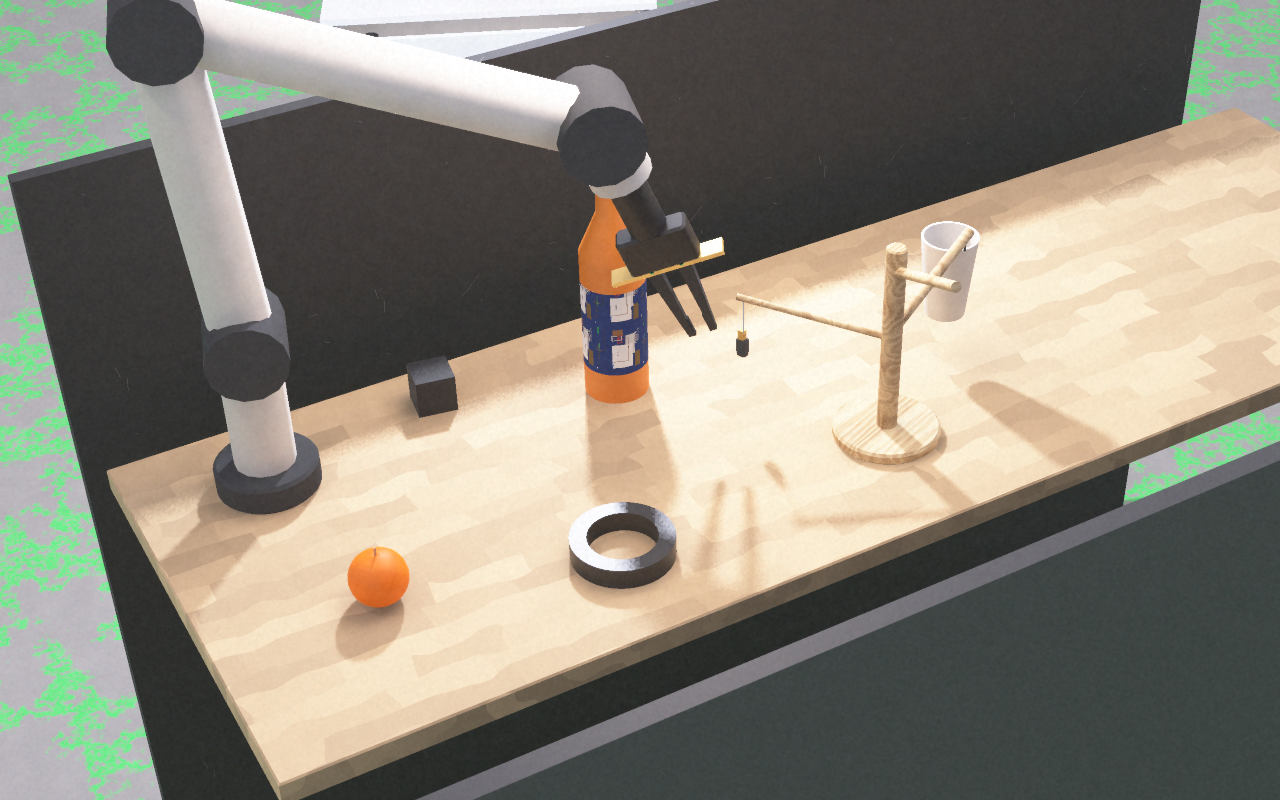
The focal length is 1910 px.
[INFO] the bottle at pixel [611, 315] range from camera: 7.1 ft
[INFO] distance from camera to the block at pixel [432, 386]: 7.2 ft
[INFO] the spot at pixel [72, 739] vs the spot at pixel [886, 316] farther: the spot at pixel [72, 739]
[INFO] nearest to cam (the spot at pixel [284, 438]|the spot at pixel [570, 293]): the spot at pixel [284, 438]
[INFO] depth of the cup at pixel [957, 270]: 7.1 ft
[INFO] depth of the spot at pixel [951, 293]: 7.2 ft
